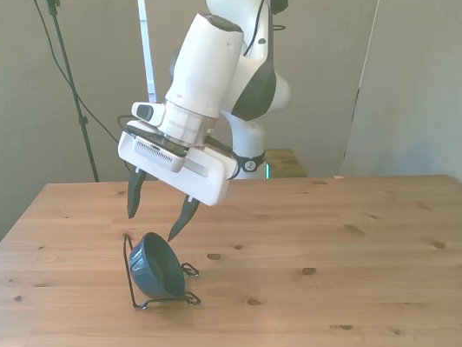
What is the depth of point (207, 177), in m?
0.523
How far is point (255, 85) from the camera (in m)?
0.552
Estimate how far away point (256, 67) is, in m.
0.561
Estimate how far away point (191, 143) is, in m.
0.512
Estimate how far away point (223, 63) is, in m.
0.468
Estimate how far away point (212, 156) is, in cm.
51.4
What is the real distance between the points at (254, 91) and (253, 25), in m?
0.175
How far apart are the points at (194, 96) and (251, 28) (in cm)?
26.4
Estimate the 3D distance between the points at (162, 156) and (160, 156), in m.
0.005
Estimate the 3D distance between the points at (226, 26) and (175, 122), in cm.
14.4
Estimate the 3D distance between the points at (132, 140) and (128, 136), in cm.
1.0
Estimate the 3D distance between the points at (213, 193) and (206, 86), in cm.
15.5
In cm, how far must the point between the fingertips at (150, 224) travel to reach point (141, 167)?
10.4
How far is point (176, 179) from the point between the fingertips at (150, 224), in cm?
11.2
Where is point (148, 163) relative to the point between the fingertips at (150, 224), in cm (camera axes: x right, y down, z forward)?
0.2, -10.3, -4.6
